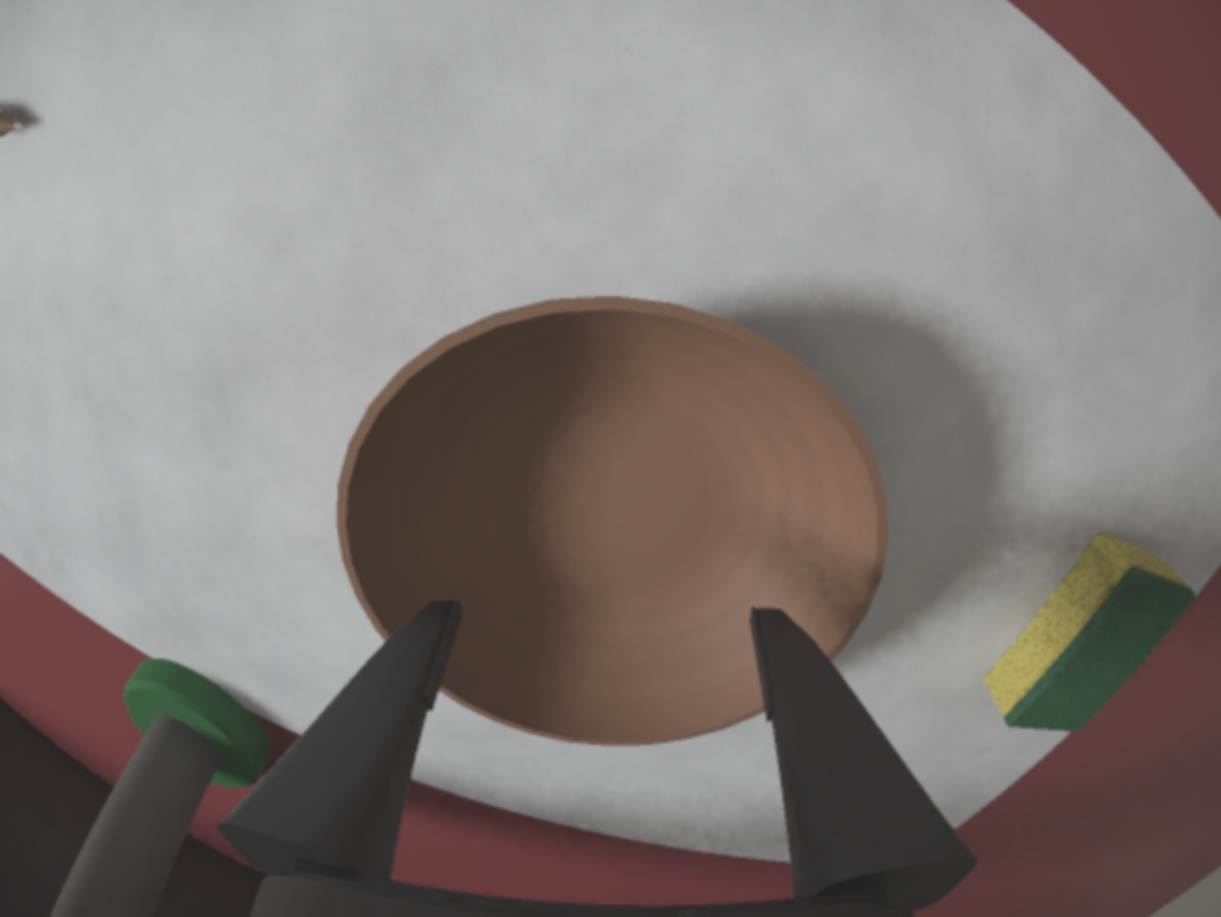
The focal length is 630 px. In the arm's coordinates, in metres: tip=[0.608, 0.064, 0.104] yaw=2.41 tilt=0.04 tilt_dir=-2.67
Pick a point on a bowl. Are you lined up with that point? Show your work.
Bowl: at (611, 514)
Where the gripper would land: (612, 493)
Offset right in the image ~ 0.000 m
Offset up in the image ~ -0.007 m
Image right, in the arm's axes = (cos(yaw), sin(yaw)) = (cos(2.41), sin(2.41)) = (-0.744, 0.668)
Image up, in the arm's axes = (-sin(yaw), cos(yaw)) = (-0.668, -0.744)
Move = offset right * image right + offset up * image up = 0.000 * (-0.744, 0.668) + (-0.007) * (-0.668, -0.744) = (0.005, 0.005) m
Target = tip + move = (0.608, 0.064) + (0.005, 0.005) = (0.613, 0.069) m
Distance to move = sqrt(0.005**2 + 0.005**2) = 0.007 m
Lined up (within 0.02 m)? 0.007 < 0.02, so yes
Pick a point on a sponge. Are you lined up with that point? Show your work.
Sponge: at (1087, 636)
Where the gripper would land: (612, 493)
Offset right in the image ~ 0.184 m
Offset up in the image ~ -0.055 m
Image right, in the arm's axes = (cos(yaw), sin(yaw)) = (cos(2.41), sin(2.41)) = (-0.744, 0.668)
Image up, in the arm's axes = (-sin(yaw), cos(yaw)) = (-0.668, -0.744)
Move = offset right * image right + offset up * image up = 0.184 * (-0.744, 0.668) + (-0.055) * (-0.668, -0.744) = (-0.100, 0.164) m
Target = tip + move = (0.608, 0.064) + (-0.100, 0.164) = (0.508, 0.228) m
Distance to move = sqrt((-0.100)**2 + 0.164**2) = 0.192 m
Lined up (within 0.02 m)? 0.192 >= 0.02, so no
